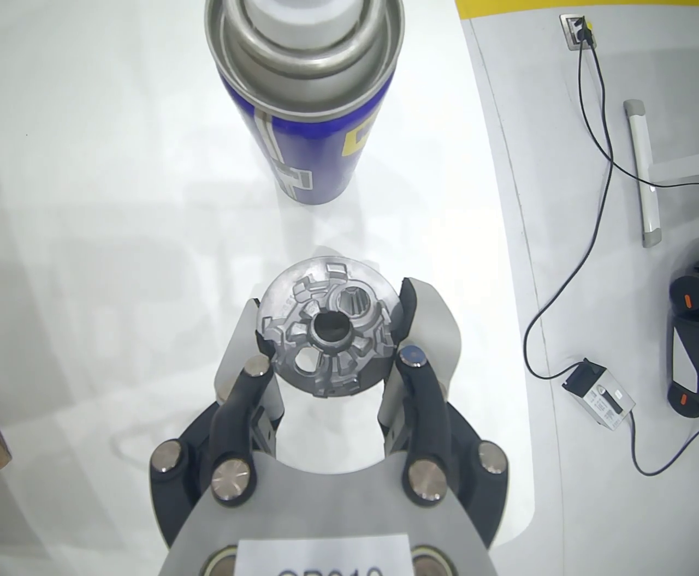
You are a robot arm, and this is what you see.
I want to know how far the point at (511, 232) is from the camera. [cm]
I'd say 77.9 centimetres.
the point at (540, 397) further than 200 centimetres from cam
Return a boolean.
false
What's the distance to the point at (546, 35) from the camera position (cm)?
Looks like 71.9 centimetres.
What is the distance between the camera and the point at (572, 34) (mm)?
Somewhere near 730 millimetres.
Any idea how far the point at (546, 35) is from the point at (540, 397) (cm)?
About 117.0 centimetres apart.
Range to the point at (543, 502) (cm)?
Estimated at 96.2 centimetres.
